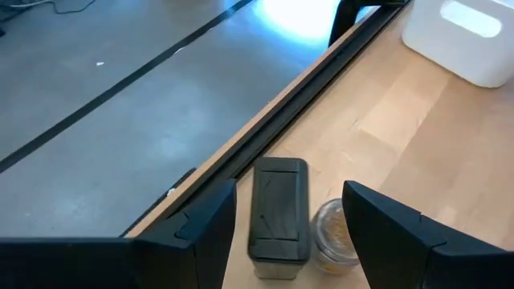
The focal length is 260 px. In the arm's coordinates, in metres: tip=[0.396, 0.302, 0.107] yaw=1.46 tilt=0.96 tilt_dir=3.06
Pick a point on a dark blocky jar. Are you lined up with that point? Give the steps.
Dark blocky jar: at (279, 210)
Spot straight below the gripper: (282, 217)
Gap right in the image ≈ -0.001 m
Gap up in the image ≈ 0.004 m
Image right, in the arm's axes = (cos(yaw), sin(yaw)) = (cos(1.46), sin(1.46)) = (0.111, 0.994)
Image up, in the arm's axes = (-sin(yaw), cos(yaw)) = (-0.994, 0.111)
Move = gap right · image right + gap up · image up = -0.001 · (0.111, 0.994) + 0.004 · (-0.994, 0.111) = (-0.004, -0.001) m
Goal = tip + move = (0.396, 0.302) + (-0.004, -0.001) = (0.392, 0.301) m
Distance to move = √((-0.004)² + (-0.001)²) = 0.004 m
Lined up (within 0.02 m)? 0.004 < 0.02, so yes
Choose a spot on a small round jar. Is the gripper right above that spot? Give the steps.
Small round jar: at (333, 236)
Spot straight below the gripper: (282, 217)
Gap right in the image ≈ 0.032 m
Gap up in the image ≈ 0.000 m
Image right, in the arm's axes = (cos(yaw), sin(yaw)) = (cos(1.46), sin(1.46)) = (0.111, 0.994)
Image up, in the arm's axes = (-sin(yaw), cos(yaw)) = (-0.994, 0.111)
Move = gap right · image right + gap up · image up = 0.032 · (0.111, 0.994) + 0.000 · (-0.994, 0.111) = (0.004, 0.032) m
Goal = tip + move = (0.396, 0.302) + (0.004, 0.032) = (0.400, 0.334) m
Distance to move = √(0.004² + 0.032²) = 0.032 m
Lined up (within 0.02 m)? 0.032 ≥ 0.02, so no
